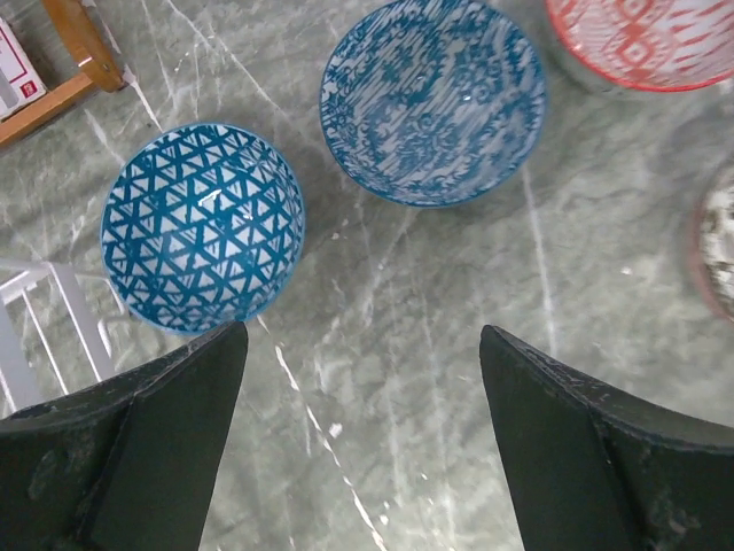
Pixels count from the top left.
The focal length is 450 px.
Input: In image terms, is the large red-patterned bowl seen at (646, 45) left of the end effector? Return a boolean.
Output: False
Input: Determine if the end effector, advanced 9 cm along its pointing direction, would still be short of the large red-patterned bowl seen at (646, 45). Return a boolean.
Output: True
